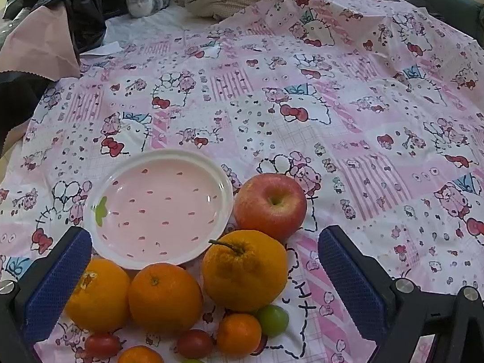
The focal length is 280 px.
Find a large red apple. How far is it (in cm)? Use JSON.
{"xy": [271, 204], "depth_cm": 28.9}
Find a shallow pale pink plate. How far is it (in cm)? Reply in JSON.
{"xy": [165, 202], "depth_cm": 37.7}
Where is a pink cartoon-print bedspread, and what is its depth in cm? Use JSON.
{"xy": [333, 85], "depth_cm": 51.3}
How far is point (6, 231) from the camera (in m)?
0.344
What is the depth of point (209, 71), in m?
0.632
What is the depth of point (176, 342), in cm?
22.9
